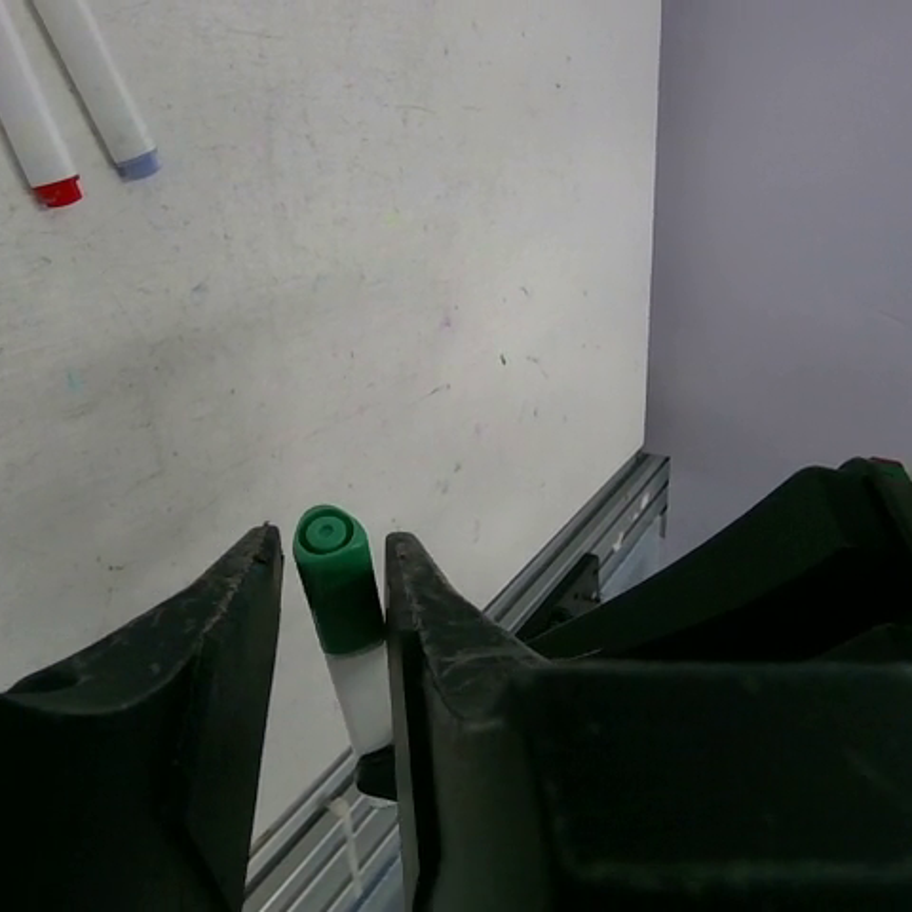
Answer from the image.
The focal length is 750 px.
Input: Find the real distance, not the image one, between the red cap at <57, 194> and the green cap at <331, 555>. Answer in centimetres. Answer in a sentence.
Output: The vector from the red cap at <57, 194> to the green cap at <331, 555> has a length of 14.0 cm.
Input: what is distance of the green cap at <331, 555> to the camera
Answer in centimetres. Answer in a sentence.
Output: Along the camera's viewing axis, the green cap at <331, 555> is 12.1 cm out.
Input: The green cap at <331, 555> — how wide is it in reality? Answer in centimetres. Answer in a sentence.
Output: The green cap at <331, 555> measures 1.1 cm across.
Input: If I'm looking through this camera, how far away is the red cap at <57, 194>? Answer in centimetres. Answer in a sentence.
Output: As far as I can tell, the red cap at <57, 194> is 19.9 cm from the camera.
